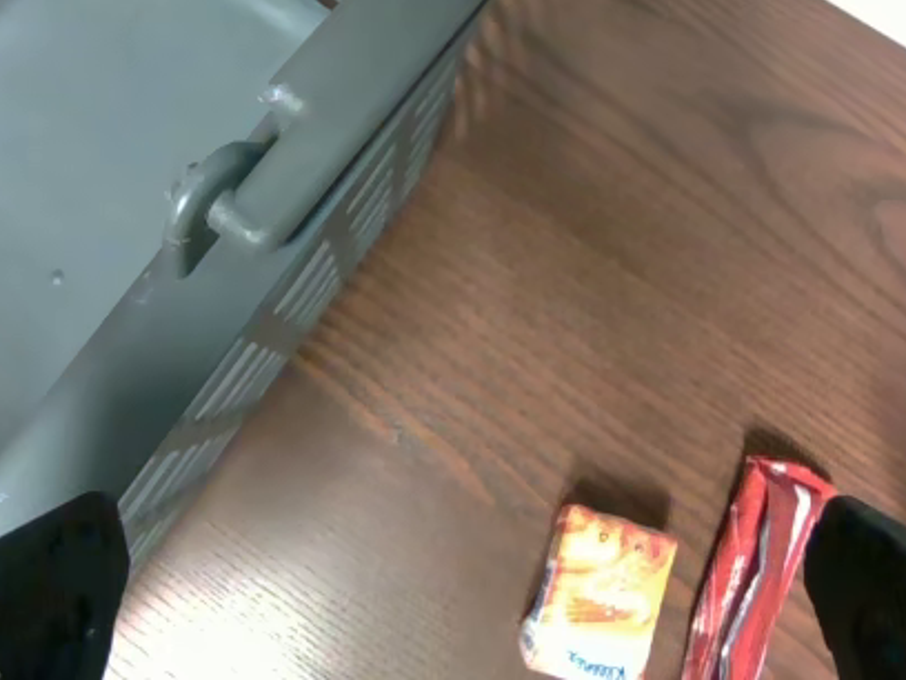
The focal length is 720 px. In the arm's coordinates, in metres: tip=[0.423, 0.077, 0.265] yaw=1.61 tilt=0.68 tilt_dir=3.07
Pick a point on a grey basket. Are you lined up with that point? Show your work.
Grey basket: at (9, 214)
Spot straight below the gripper: (411, 469)
Error right in the image ~ -0.207 m
Error up in the image ~ 0.125 m
Image right, in the arm's axes = (cos(yaw), sin(yaw)) = (cos(1.61), sin(1.61)) = (-0.039, 0.999)
Image up, in the arm's axes = (-sin(yaw), cos(yaw)) = (-0.999, -0.039)
Move = error right * image right + error up * image up = -0.207 * (-0.039, 0.999) + 0.125 * (-0.999, -0.039) = (-0.117, -0.212) m
Target = tip + move = (0.423, 0.077) + (-0.117, -0.212) = (0.306, -0.135) m
Distance to move = sqrt((-0.117)**2 + (-0.212)**2) = 0.242 m
Lined up (within 0.02 m)? 0.242 >= 0.02, so no
